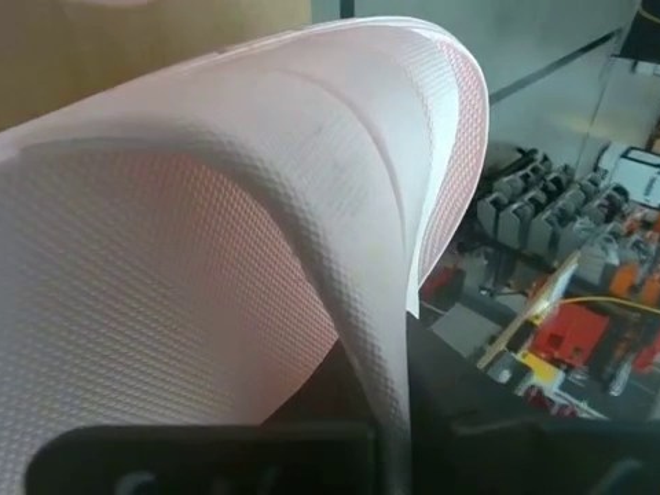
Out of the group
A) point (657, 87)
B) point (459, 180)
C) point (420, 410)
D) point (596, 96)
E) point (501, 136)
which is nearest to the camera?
point (420, 410)

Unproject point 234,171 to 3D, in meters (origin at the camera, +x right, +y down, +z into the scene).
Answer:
(-0.016, -0.013, 0.074)

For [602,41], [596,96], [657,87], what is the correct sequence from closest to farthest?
[602,41] < [596,96] < [657,87]

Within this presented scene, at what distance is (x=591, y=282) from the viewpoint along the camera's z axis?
2.32 meters

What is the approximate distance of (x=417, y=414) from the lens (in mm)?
70

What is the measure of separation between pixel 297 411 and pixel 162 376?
0.09 meters

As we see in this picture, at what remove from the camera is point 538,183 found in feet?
9.14

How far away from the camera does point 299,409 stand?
0.202ft

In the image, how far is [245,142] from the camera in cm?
7.4

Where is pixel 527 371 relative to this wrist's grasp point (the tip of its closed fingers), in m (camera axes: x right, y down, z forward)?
(0.767, 0.472, 1.626)

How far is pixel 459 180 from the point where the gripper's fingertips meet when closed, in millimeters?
83

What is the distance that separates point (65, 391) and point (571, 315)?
250.5 cm

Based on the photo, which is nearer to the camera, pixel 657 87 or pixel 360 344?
pixel 360 344

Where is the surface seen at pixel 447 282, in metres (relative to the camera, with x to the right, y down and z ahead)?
(0.656, 0.196, 2.475)

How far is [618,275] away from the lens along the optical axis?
7.334 feet

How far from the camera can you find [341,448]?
0.04 meters

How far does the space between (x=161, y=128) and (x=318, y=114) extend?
0.101 feet

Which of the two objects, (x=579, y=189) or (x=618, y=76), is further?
(x=618, y=76)

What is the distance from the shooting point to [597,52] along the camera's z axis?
329.8 centimetres

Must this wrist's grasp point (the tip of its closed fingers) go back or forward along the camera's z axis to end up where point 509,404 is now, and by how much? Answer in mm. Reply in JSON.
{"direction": "back", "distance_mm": 47}

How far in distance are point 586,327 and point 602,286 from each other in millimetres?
252

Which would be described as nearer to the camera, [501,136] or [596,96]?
[501,136]

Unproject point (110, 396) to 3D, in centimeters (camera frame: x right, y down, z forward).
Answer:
(-6.3, 4.3, 12.8)

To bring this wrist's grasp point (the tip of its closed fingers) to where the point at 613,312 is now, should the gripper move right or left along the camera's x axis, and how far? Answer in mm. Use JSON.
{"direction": "right", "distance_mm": 1417}

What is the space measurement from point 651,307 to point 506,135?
51.84 inches

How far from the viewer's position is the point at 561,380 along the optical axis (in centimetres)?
210.0
